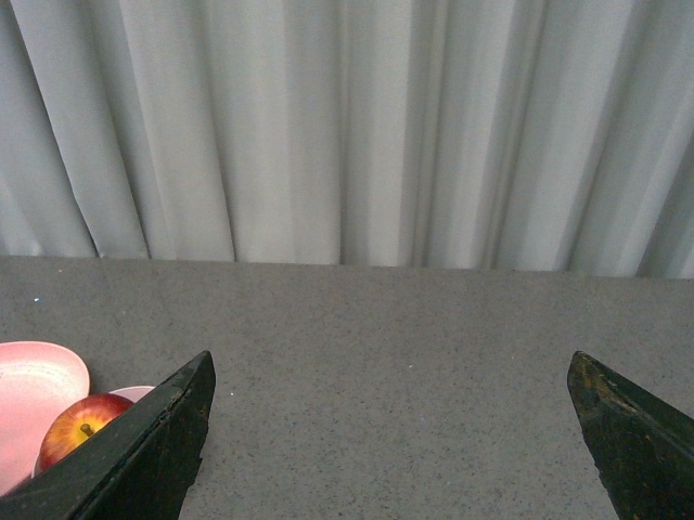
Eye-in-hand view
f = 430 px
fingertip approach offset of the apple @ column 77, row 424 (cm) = 14
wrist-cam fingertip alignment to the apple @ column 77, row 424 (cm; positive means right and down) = [-21, 20]
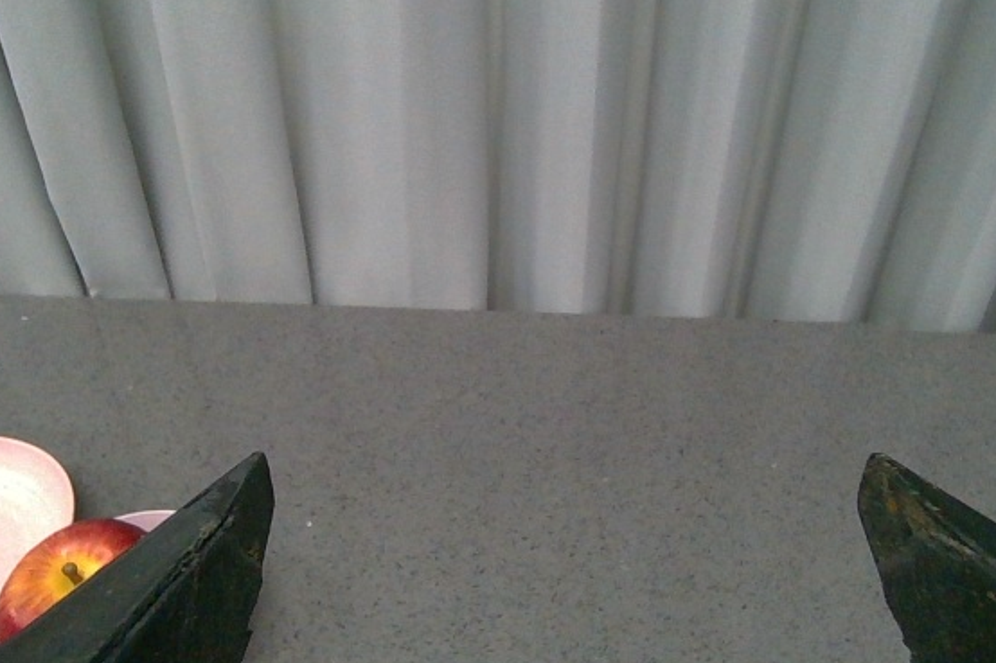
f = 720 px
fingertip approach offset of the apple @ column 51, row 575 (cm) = 14
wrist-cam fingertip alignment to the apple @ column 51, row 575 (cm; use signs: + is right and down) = [-21, 20]
